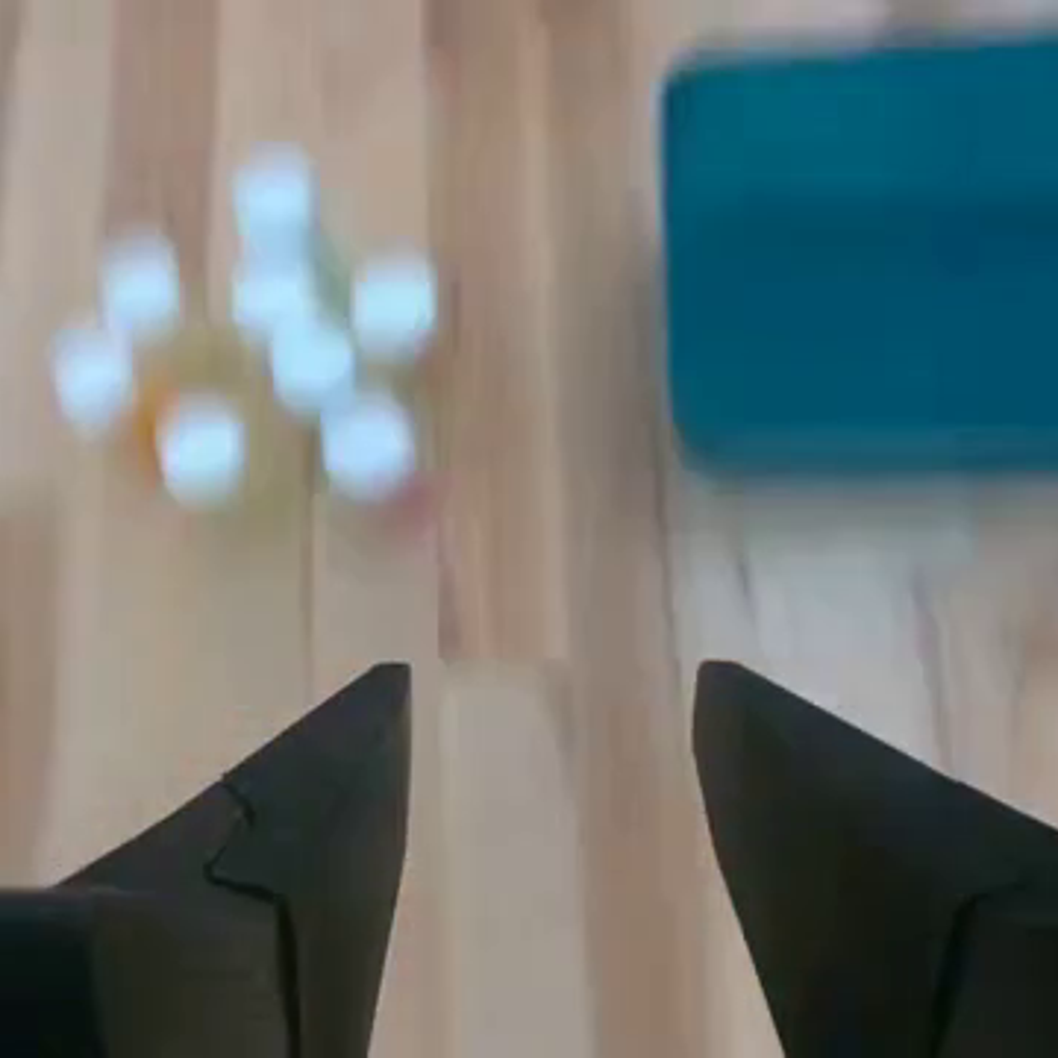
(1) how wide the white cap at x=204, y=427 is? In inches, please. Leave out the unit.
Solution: 1.1
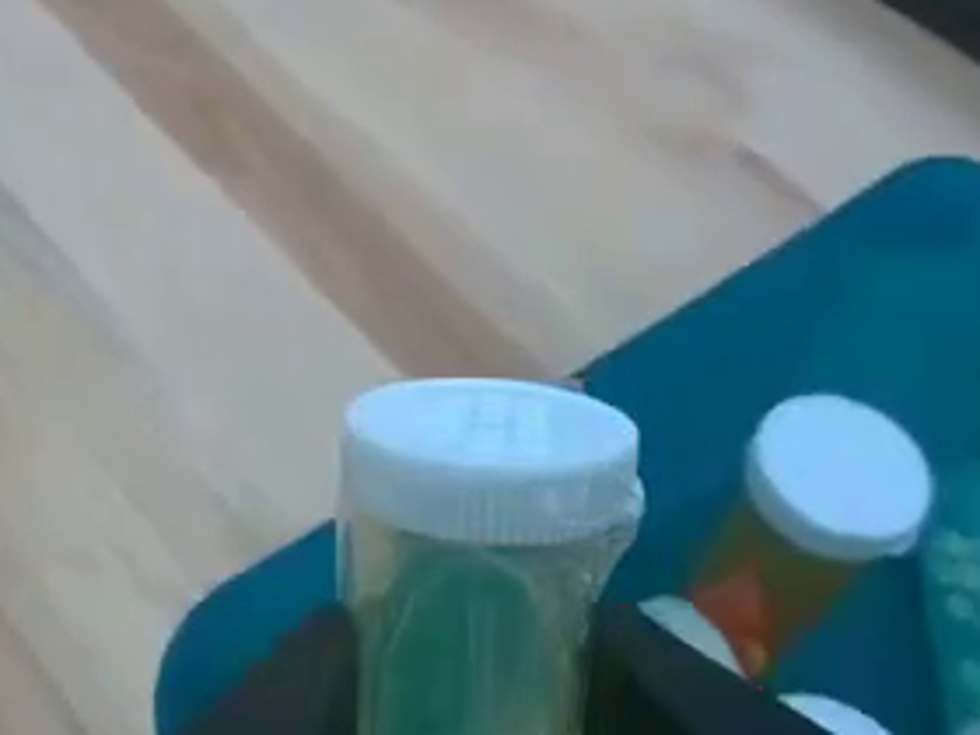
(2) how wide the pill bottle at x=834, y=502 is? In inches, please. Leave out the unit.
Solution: 0.9
